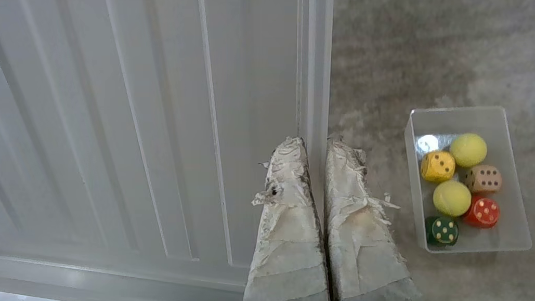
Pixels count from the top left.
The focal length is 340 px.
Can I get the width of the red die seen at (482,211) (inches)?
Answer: 2.1
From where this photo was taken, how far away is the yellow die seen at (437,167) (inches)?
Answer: 24.8
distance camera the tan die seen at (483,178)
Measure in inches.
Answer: 24.4
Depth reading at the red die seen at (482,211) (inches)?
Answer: 23.9
